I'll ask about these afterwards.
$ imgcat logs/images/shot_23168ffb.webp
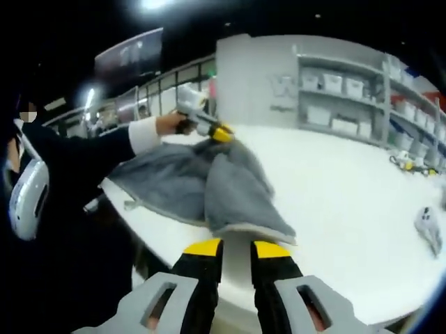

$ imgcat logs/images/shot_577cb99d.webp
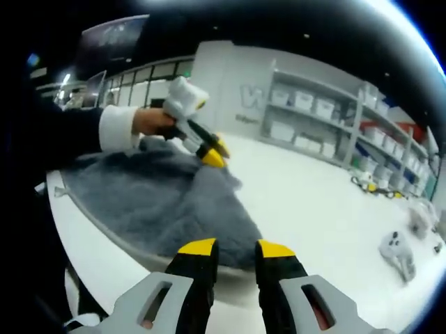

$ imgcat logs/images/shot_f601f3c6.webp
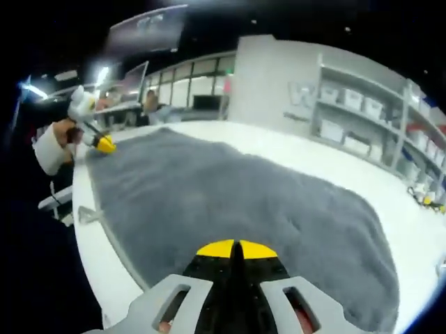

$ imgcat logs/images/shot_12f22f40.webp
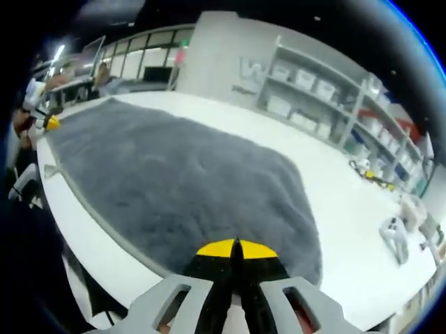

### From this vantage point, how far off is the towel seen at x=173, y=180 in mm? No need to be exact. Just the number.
161

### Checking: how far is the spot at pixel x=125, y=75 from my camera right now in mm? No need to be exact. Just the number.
2910

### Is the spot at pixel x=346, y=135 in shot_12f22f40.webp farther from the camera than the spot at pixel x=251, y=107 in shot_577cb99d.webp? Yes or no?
no

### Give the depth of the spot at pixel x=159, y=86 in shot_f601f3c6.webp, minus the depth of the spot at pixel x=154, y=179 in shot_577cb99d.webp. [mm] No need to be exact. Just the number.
4196

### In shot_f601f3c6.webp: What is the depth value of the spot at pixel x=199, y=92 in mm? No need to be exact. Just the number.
3790

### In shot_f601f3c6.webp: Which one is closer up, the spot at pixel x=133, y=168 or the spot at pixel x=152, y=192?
spot at pixel x=152, y=192

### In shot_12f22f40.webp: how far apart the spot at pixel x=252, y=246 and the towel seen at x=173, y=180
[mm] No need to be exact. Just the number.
114

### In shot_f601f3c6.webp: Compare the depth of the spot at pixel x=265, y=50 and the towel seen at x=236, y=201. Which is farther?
spot at pixel x=265, y=50

